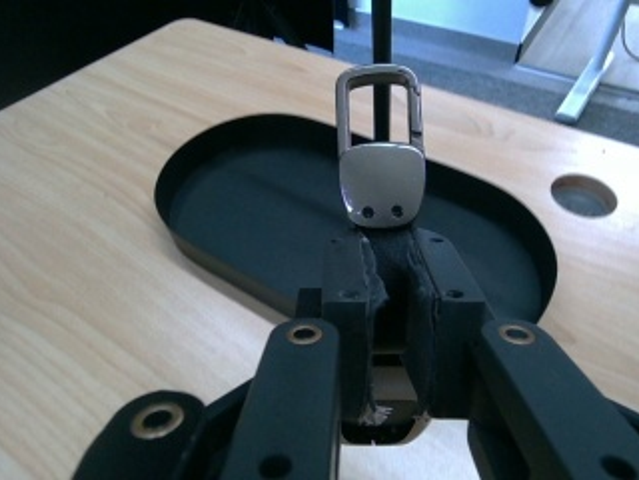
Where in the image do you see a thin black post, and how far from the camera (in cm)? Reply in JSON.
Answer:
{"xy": [382, 35], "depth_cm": 25.2}

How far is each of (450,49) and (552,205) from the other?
67.81 inches

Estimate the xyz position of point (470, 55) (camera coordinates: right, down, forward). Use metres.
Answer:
(0.630, -0.771, 1.767)

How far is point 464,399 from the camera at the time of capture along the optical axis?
7.5 centimetres

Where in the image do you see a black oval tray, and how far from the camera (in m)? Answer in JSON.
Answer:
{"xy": [224, 215], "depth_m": 0.348}

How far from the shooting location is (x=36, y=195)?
0.39 meters

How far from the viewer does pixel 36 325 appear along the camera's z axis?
0.30m

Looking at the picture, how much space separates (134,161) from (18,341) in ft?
0.58

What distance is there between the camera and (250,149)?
39.3 centimetres

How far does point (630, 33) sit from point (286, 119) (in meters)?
2.05

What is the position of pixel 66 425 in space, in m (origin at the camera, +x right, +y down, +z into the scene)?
(-0.142, 0.104, 0.253)

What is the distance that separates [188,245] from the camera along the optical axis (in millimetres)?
300

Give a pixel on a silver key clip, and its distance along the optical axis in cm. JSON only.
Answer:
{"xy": [380, 151], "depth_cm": 8.1}

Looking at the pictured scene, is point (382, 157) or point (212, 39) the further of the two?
point (212, 39)

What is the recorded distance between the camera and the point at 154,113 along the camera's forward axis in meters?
0.45

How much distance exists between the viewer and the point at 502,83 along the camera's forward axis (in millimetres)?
1619

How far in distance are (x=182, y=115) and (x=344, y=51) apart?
5.168 feet

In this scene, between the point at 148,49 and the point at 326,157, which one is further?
the point at 148,49

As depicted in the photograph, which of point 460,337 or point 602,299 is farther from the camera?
point 602,299

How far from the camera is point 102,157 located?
411 mm
